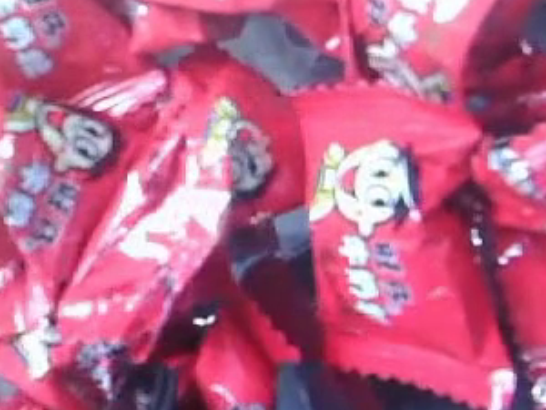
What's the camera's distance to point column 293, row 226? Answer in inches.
5.1 in
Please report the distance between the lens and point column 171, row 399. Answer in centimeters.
10.6 cm
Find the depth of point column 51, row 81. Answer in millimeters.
123 mm
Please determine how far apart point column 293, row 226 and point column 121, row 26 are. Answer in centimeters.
3.7 cm
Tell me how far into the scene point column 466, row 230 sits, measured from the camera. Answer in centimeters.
11.4 cm
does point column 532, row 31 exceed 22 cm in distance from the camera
no
